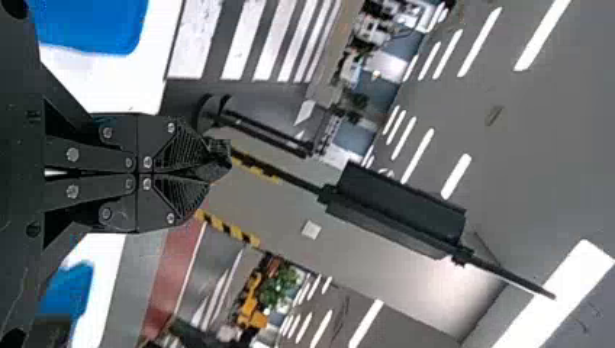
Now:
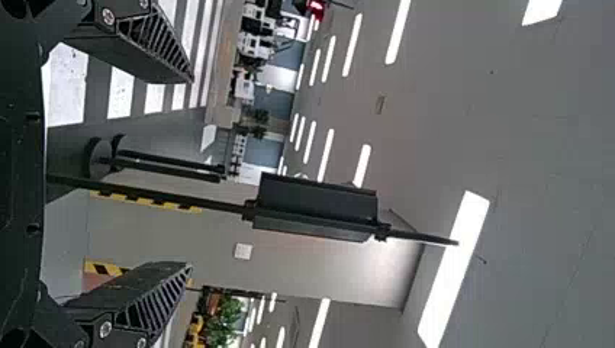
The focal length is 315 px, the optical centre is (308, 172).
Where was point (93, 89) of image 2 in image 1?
[216, 49]
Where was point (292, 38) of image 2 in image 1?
[411, 27]
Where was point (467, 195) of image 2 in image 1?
[582, 245]
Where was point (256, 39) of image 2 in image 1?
[373, 23]
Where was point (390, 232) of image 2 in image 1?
[473, 259]
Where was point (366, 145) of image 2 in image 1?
[466, 156]
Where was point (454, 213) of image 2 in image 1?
[557, 260]
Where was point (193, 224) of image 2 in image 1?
[271, 192]
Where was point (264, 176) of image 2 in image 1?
[349, 164]
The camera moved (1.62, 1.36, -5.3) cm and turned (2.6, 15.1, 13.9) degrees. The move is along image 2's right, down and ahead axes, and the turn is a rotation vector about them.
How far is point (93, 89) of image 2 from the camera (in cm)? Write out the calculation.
Same point in image 1: (216, 49)
Lens distortion: small
Corrected for the turn = (216, 49) rotated by (-2.6, -15.1, -13.9) degrees = (89, 89)
Disparity in x = 89 − 93 = -4 px, too small to triangulate
Depth ≈ 197.8 cm
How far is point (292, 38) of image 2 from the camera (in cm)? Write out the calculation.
Same point in image 1: (411, 27)
Lens distortion: small
Corrected for the turn = (411, 27) rotated by (-2.6, -15.1, -13.9) degrees = (291, 39)
Disparity in x = 291 − 292 = -1 px, too small to triangulate
Depth ≈ 902.9 cm
